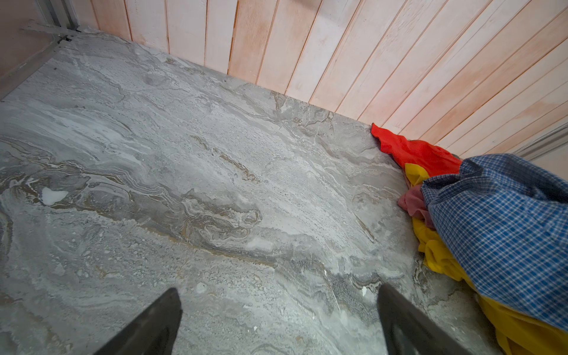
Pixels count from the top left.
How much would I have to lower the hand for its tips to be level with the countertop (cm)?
The tips are 14.7 centimeters up.
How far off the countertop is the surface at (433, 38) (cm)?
Its height is 18.3 centimeters.
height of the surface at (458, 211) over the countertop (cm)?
It's 10.1 centimeters up.
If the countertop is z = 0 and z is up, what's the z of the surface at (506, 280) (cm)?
Its height is 10.7 centimeters.
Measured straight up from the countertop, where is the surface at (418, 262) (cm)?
It's 0.0 centimeters up.
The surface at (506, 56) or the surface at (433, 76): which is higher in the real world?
It's the surface at (506, 56).
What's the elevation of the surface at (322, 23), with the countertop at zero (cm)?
It's 13.1 centimeters up.
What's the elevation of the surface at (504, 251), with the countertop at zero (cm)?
Its height is 12.0 centimeters.
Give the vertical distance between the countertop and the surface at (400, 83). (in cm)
Its height is 9.7 centimeters.
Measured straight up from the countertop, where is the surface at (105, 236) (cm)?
Its height is 0.0 centimeters.
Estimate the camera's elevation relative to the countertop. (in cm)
It's 24.8 centimeters up.
